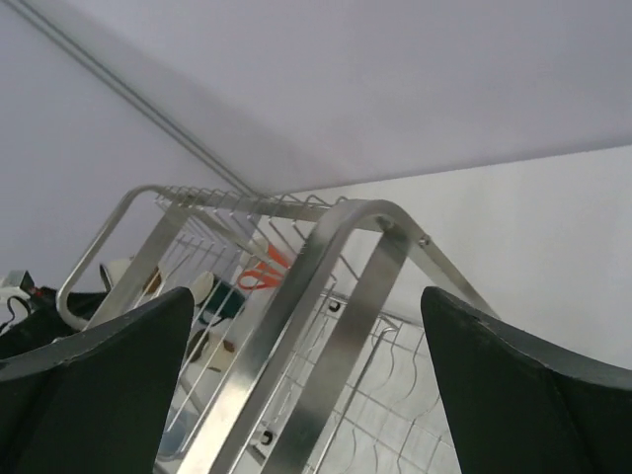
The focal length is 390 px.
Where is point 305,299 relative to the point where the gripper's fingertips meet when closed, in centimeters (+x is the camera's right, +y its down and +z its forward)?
(-0.1, 0.7, 2.6)

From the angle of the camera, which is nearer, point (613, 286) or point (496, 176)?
point (613, 286)

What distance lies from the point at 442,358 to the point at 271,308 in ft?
0.279

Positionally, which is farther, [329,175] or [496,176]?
[329,175]

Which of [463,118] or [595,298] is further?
[463,118]

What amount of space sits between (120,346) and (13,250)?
0.853 meters

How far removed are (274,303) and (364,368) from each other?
420mm

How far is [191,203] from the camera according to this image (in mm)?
508

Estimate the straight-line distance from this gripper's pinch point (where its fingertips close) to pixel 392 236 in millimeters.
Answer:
94

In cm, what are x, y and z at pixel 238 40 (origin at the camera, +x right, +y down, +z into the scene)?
(-13.2, -34.0, 65.6)

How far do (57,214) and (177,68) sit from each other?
1.290 ft

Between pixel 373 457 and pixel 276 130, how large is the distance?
646 millimetres

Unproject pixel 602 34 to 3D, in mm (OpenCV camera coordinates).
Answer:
(331, -238, 441)

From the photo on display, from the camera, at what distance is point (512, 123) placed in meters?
0.598

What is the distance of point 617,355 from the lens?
426 millimetres

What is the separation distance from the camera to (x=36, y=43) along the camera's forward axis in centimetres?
77.7

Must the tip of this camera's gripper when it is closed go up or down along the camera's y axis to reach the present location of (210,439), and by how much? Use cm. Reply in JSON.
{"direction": "down", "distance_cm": 6.5}

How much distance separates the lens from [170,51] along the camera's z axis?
745mm

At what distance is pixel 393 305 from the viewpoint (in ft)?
1.952

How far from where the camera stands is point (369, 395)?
0.539m

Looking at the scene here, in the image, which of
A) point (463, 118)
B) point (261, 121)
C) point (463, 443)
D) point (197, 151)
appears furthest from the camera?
point (197, 151)

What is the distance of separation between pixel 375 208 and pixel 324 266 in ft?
0.151

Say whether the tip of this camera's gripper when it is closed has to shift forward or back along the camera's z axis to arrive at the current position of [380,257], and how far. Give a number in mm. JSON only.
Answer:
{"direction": "forward", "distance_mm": 81}

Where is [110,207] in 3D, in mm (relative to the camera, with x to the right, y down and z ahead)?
(-467, -74, 872)

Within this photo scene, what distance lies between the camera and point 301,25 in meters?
0.582

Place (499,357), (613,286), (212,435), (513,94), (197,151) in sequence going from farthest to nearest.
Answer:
(197,151) → (513,94) → (613,286) → (212,435) → (499,357)

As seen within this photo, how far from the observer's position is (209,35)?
668 mm
